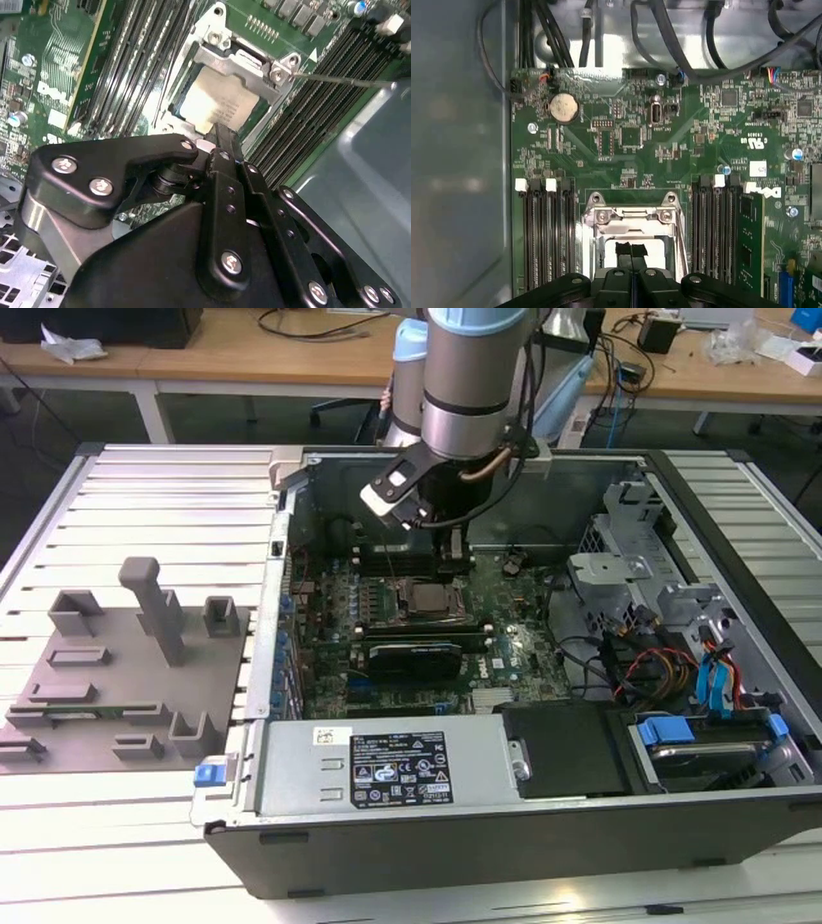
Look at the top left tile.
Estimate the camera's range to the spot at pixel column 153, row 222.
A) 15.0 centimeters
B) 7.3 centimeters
B
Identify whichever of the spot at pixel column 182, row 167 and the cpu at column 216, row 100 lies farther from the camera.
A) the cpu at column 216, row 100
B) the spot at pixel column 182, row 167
A
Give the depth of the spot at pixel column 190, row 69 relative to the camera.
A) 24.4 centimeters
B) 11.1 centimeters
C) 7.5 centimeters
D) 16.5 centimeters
D
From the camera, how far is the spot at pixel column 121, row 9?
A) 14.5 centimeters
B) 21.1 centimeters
A
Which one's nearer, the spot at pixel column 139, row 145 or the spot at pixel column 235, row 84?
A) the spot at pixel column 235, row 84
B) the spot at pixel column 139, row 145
B
